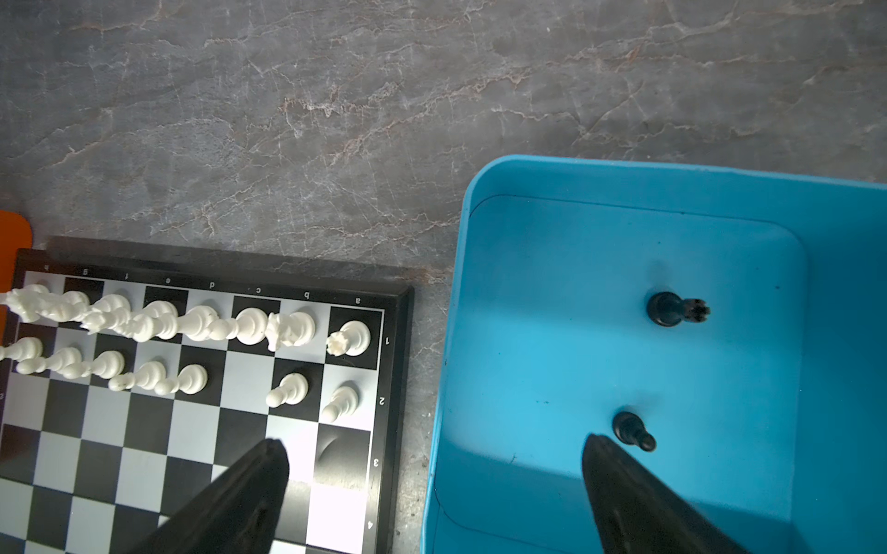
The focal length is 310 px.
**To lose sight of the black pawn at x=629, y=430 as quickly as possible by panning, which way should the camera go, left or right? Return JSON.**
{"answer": "left"}

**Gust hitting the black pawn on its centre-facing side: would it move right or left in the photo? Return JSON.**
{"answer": "right"}

